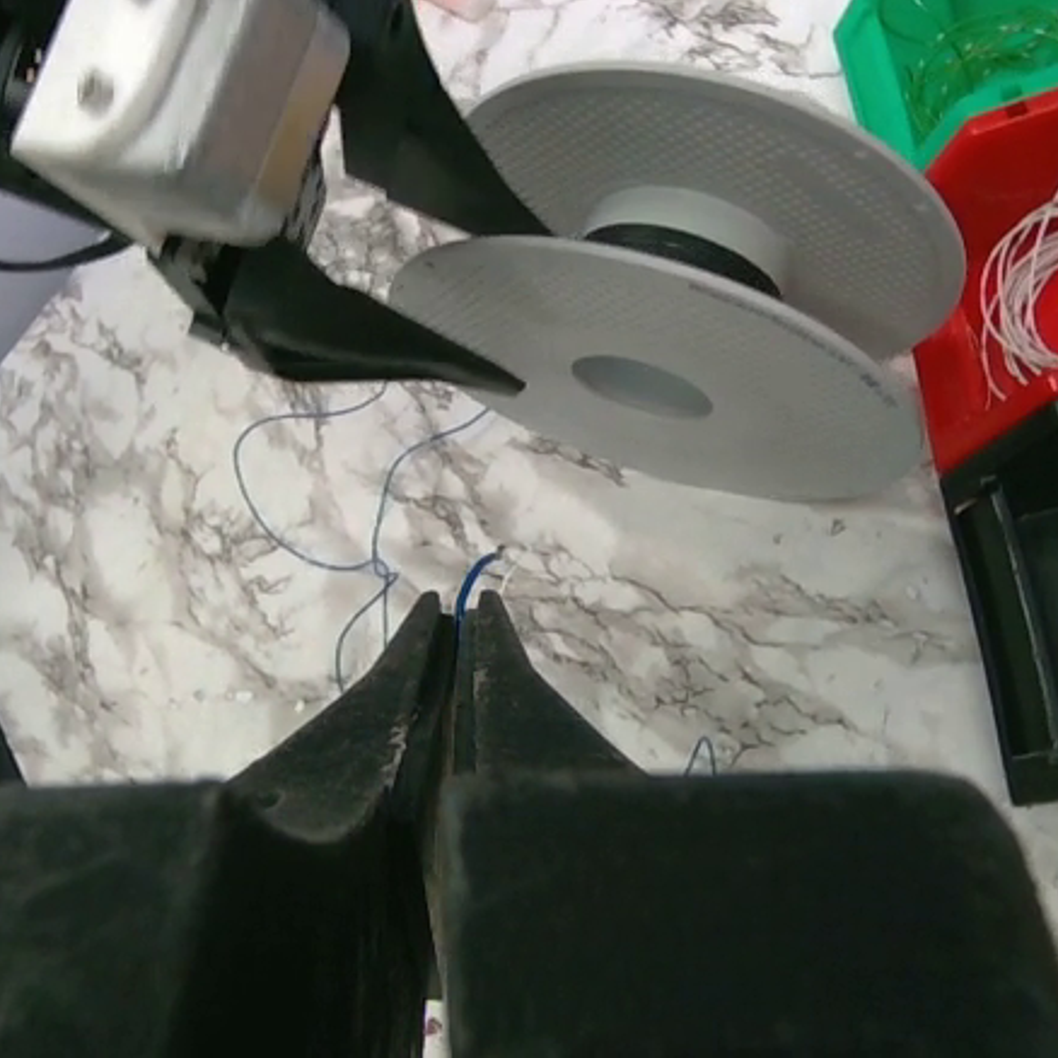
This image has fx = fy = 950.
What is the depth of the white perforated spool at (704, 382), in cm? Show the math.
True size ≈ 18.6 cm
Edge pixels: (397, 280), (920, 454)
Size in pixels = √((920 − 397)² + (454 − 280)²) = 551 px
Depth = focal length × true size ÷ size in pixels = 950 × 18.6 ÷ 551 = 32.1 cm
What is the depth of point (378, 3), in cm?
21.5
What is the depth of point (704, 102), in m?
0.285
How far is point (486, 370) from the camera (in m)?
0.289
